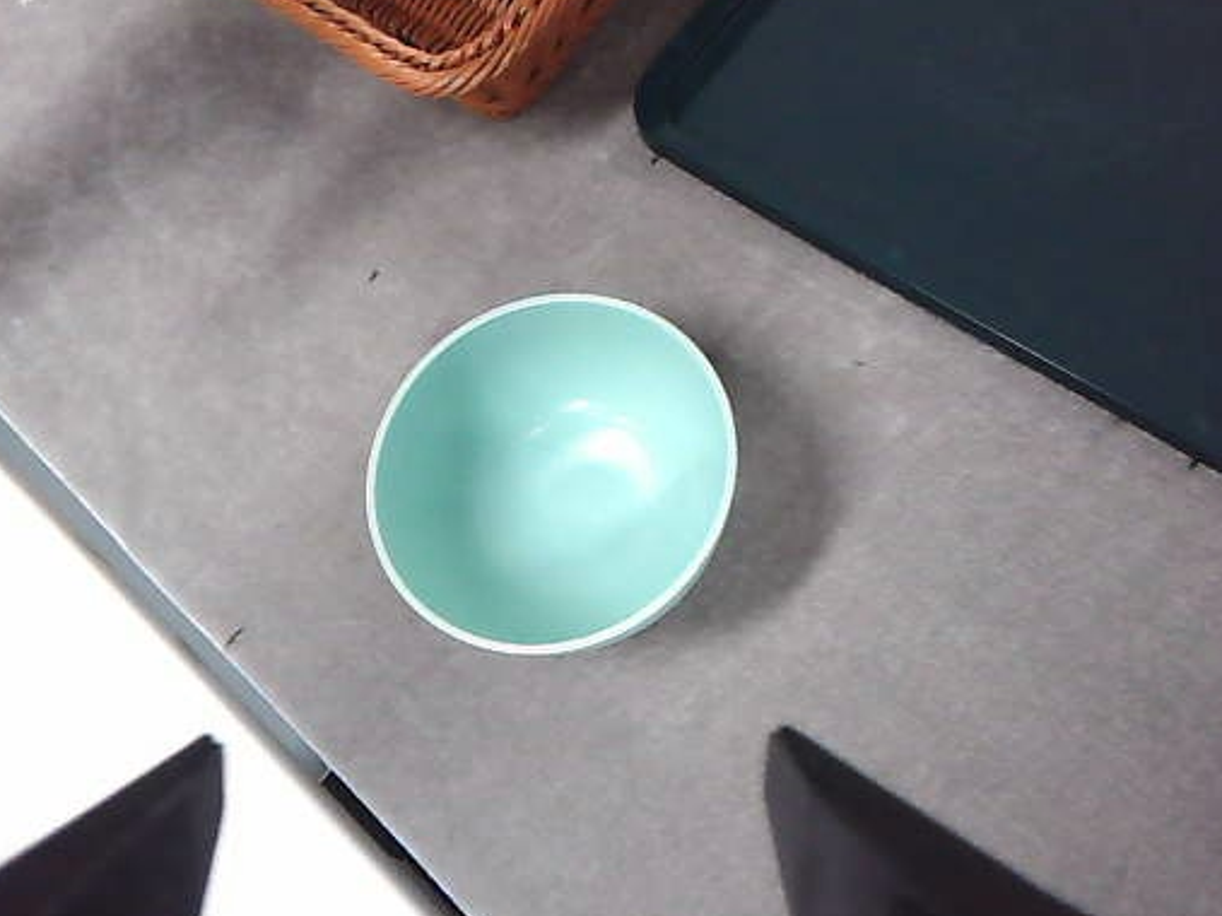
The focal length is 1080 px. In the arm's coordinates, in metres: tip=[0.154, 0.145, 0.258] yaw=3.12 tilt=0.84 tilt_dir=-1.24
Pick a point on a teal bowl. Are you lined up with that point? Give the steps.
Teal bowl: pixel (550, 483)
Going straight down, the gripper lands at: (764, 899)
Error right in the image ≈ -0.062 m
Error up in the image ≈ 0.141 m
Image right, in the arm's axes = (cos(yaw), sin(yaw)) = (cos(3.12), sin(3.12)) = (-1.000, 0.022)
Image up, in the arm's axes = (-sin(yaw), cos(yaw)) = (-0.022, -1.000)
Move = error right × image right + error up × image up = -0.062 × (-1.000, 0.022) + 0.141 × (-0.022, -1.000) = (0.059, -0.142) m
Target = tip + move = (0.154, 0.145) + (0.059, -0.142) = (0.213, 0.003) m
Distance to move = √(0.059² + (-0.142)²) = 0.154 m
Lined up (within 0.02 m)? 0.154 ≥ 0.02, so no
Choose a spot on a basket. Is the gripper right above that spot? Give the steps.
Basket: pixel (485, 44)
Going straight down, the gripper lands at: (764, 899)
Error right in the image ≈ -0.064 m
Error up in the image ≈ 0.284 m
Image right, in the arm's axes = (cos(yaw), sin(yaw)) = (cos(3.12), sin(3.12)) = (-1.000, 0.022)
Image up, in the arm's axes = (-sin(yaw), cos(yaw)) = (-0.022, -1.000)
Move = error right × image right + error up × image up = -0.064 × (-1.000, 0.022) + 0.284 × (-0.022, -1.000) = (0.058, -0.285) m
Target = tip + move = (0.154, 0.145) + (0.058, -0.285) = (0.212, -0.140) m
Distance to move = √(0.058² + (-0.285)²) = 0.291 m
Lined up (within 0.02 m)? 0.291 ≥ 0.02, so no
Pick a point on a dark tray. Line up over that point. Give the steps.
Dark tray: pixel (994, 116)
Going straight down, the gripper lands at: (764, 899)
Error right in the image ≈ 0.102 m
Error up in the image ≈ 0.259 m
Image right, in the arm's axes = (cos(yaw), sin(yaw)) = (cos(3.12), sin(3.12)) = (-1.000, 0.022)
Image up, in the arm's axes = (-sin(yaw), cos(yaw)) = (-0.022, -1.000)
Move = error right × image right + error up × image up = 0.102 × (-1.000, 0.022) + 0.259 × (-0.022, -1.000) = (-0.108, -0.257) m
Target = tip + move = (0.154, 0.145) + (-0.108, -0.257) = (0.046, -0.112) m
Distance to move = √((-0.108)² + (-0.257)²) = 0.279 m
Lined up before moving (within 0.02 m)? 0.279 ≥ 0.02, so no
